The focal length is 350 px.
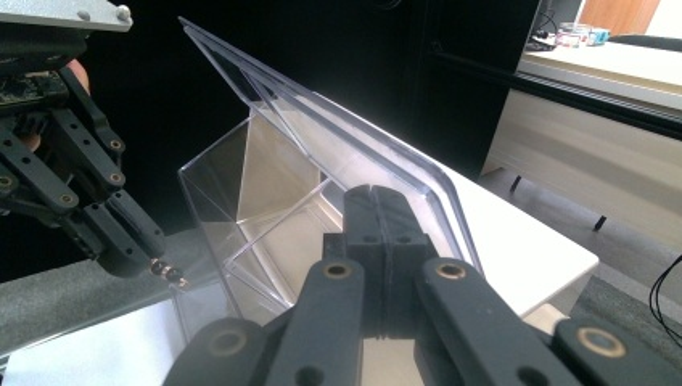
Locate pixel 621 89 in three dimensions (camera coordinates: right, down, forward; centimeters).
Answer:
(88.2, -32.4, 108.8)

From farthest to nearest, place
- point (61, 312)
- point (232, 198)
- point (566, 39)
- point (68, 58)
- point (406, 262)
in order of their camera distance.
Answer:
point (566, 39) > point (61, 312) > point (232, 198) > point (68, 58) > point (406, 262)

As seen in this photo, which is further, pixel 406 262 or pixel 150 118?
pixel 150 118

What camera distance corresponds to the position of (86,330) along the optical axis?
1.298 feet

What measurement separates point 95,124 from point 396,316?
0.619ft

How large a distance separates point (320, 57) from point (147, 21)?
0.501m

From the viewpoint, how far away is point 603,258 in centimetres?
142.0

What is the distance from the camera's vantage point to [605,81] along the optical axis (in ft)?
3.683

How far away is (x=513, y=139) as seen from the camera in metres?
1.510

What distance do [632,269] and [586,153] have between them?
1.697ft

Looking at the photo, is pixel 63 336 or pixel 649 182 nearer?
pixel 63 336

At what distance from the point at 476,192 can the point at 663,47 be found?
1.951 meters

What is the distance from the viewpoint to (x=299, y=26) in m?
1.059

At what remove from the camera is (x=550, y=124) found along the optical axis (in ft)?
4.448

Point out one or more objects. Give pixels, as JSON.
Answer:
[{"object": "lid", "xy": [338, 151]}]

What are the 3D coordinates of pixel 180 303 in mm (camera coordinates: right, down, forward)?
(-159, 110, 347)

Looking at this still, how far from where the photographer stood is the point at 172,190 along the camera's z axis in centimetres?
119.4

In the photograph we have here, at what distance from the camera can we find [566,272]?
14.8cm
